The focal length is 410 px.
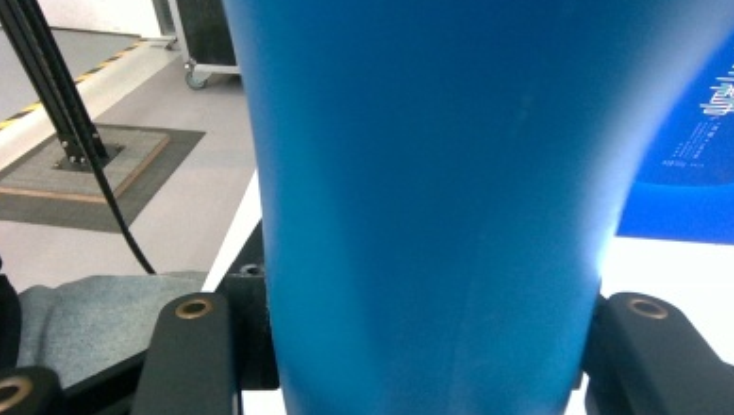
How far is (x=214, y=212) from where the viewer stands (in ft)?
4.250

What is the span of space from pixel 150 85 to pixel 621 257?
2.277 metres

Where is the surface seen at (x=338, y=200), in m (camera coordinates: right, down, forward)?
(-0.003, -0.001, 0.050)

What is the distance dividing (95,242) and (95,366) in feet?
3.446

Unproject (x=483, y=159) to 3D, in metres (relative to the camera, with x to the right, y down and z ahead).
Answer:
(0.013, -0.005, 0.045)

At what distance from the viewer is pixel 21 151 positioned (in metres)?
1.534

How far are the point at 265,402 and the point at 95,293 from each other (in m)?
0.226

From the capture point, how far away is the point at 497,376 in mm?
61

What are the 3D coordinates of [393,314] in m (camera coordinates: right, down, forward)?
(0.004, 0.014, 0.056)

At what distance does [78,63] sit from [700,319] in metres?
2.896

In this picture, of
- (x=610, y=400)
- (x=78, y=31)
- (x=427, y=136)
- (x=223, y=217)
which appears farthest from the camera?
(x=78, y=31)

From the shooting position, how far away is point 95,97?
1.919 metres

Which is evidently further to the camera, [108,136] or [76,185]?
[108,136]

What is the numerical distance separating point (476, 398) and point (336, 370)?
0.071ft

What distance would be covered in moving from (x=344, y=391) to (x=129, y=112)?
210.5 cm

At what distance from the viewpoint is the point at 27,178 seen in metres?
1.378

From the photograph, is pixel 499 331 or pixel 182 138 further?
pixel 182 138

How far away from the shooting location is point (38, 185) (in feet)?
4.409

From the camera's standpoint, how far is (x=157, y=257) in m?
1.127

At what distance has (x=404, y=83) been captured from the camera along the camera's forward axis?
1.66 inches

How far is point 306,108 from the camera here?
0.152ft

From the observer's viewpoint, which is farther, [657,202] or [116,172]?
[116,172]

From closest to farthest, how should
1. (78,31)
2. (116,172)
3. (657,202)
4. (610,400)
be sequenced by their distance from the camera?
1. (610,400)
2. (657,202)
3. (116,172)
4. (78,31)
